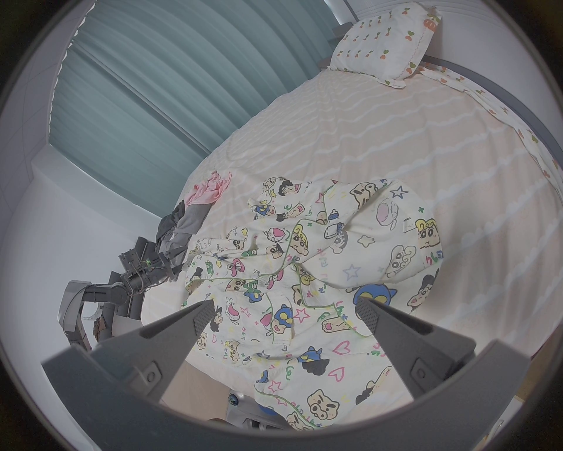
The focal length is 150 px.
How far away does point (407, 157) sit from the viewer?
207 mm

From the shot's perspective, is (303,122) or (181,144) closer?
(303,122)

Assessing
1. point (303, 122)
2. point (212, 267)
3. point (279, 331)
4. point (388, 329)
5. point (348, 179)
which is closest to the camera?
point (388, 329)

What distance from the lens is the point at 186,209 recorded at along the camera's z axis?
0.589 meters

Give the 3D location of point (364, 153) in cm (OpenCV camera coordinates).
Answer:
(16.9, -14.7, 26.9)

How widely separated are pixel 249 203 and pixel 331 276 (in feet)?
0.859

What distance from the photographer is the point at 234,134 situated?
1.069 metres

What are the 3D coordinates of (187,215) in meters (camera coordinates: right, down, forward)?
(-0.392, -0.043, 0.573)

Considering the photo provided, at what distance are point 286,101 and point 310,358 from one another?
1091 mm

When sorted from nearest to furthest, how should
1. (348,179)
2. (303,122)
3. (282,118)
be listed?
(348,179) → (303,122) → (282,118)

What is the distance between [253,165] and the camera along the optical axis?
20.80 inches

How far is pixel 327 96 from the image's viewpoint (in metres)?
0.473

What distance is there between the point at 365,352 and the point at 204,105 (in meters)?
1.699

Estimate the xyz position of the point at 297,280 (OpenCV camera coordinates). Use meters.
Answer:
(0.025, 0.085, 0.228)

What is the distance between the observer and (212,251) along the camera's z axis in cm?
42.6

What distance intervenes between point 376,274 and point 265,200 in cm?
29.3

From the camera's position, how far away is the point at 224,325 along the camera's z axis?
27.2 centimetres

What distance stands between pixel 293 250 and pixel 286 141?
40.0 centimetres

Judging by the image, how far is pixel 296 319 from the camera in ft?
0.684

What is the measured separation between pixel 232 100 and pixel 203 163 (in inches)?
24.29

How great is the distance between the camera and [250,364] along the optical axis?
19.7 cm

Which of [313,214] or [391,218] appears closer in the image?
[391,218]

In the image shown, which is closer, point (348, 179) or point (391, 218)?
point (391, 218)
